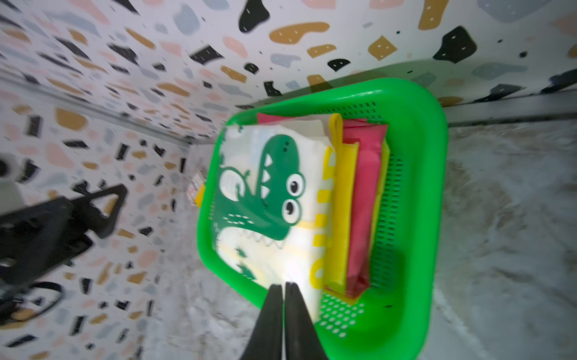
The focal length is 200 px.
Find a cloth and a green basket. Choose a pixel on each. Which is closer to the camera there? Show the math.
Cloth: pixel (275, 175), depth ≈ 23.4 cm
Green basket: pixel (377, 329), depth ≈ 18.5 cm
Comparison: 18.5 < 23.4
Closer: green basket
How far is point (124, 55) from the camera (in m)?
0.32
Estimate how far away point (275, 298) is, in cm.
8.1
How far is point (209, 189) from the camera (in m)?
0.40
